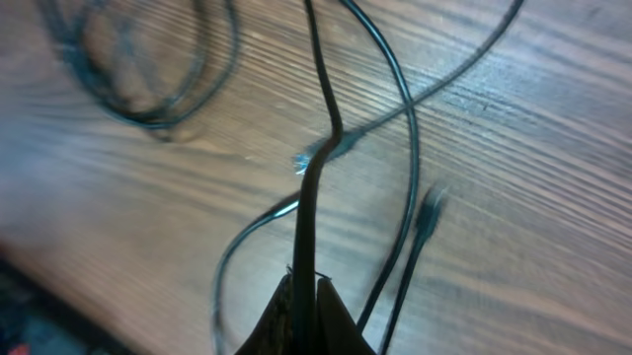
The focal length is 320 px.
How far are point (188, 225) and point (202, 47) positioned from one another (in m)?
0.131

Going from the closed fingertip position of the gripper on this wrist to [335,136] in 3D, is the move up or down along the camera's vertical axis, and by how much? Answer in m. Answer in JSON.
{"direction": "up", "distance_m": 0.060}

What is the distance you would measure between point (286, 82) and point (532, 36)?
0.449ft

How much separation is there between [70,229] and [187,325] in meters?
0.142

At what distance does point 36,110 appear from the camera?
0.282m

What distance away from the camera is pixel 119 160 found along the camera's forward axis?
25.9 cm

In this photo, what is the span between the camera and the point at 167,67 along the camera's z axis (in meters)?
0.232

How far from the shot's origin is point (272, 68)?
0.681ft

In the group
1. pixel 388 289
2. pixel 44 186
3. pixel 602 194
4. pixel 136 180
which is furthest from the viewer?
pixel 44 186

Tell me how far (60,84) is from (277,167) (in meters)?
0.209

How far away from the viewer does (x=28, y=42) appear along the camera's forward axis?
27.3cm

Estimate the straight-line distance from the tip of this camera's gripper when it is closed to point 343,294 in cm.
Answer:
12.9

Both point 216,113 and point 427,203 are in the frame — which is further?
point 216,113

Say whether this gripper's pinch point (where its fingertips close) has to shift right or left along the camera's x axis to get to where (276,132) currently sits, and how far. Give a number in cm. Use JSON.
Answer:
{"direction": "left", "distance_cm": 2.4}

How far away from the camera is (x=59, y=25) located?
0.850 feet

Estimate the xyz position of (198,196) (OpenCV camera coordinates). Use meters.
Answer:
(-0.085, 0.016, 0.240)

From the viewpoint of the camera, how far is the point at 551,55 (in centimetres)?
16.1

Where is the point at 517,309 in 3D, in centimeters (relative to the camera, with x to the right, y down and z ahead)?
(11.8, 7.7, 18.2)

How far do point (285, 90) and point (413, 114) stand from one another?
0.081 meters

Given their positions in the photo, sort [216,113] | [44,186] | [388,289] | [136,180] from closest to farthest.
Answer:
1. [388,289]
2. [216,113]
3. [136,180]
4. [44,186]

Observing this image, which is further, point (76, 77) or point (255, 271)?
point (76, 77)

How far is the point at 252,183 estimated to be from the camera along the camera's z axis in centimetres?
22.4

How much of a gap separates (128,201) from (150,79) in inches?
3.98

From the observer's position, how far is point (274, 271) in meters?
0.228

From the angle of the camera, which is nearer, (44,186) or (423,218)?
(423,218)

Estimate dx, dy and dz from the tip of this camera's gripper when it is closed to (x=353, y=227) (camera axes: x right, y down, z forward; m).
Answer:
(0.026, -0.002, 0.111)

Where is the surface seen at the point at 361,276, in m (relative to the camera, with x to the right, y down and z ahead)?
(0.032, 0.066, 0.209)
